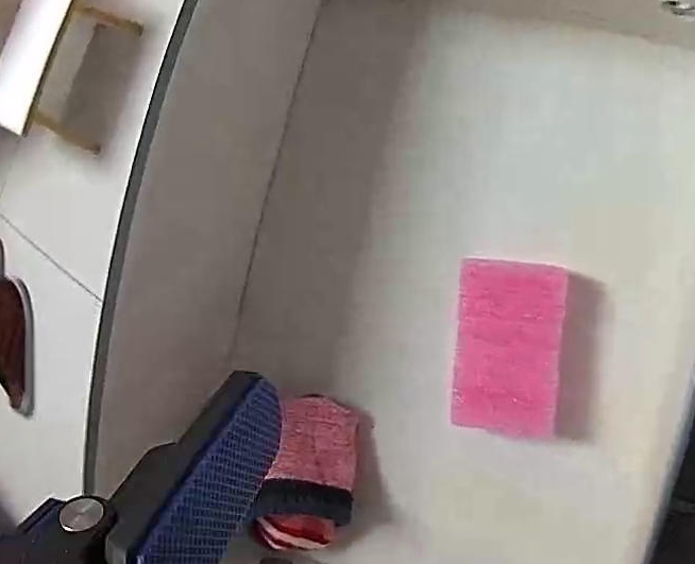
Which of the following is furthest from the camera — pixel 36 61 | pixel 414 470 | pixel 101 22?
pixel 101 22

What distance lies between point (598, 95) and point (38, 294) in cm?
122.9

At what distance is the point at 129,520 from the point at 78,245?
1195 mm

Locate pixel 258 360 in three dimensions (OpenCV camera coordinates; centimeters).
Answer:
(-4.4, 3.8, 31.6)

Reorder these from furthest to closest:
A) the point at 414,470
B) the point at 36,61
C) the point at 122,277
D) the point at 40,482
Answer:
the point at 40,482, the point at 36,61, the point at 414,470, the point at 122,277

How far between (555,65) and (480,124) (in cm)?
4.2

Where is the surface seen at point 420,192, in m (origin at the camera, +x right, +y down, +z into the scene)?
(0.032, -0.039, 0.286)

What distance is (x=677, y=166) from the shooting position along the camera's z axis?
0.240m

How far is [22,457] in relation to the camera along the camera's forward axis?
125.9 cm

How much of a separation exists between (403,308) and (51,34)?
38.53 inches

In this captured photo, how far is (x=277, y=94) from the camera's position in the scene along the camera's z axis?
29.7 cm

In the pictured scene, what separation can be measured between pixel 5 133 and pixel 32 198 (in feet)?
0.680

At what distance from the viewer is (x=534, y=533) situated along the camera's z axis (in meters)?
0.263

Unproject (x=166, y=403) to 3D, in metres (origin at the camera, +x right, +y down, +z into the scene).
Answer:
(-0.079, 0.052, 0.271)

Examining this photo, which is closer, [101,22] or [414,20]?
[414,20]

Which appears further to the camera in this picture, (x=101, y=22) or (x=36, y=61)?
(x=101, y=22)

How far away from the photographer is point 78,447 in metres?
1.170

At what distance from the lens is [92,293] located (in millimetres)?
1150

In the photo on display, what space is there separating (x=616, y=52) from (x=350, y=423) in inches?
7.91

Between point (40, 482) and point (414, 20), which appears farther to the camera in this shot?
point (40, 482)

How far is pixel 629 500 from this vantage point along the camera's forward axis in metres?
0.246

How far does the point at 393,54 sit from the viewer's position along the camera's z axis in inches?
11.52

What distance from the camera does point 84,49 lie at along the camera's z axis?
114.7cm
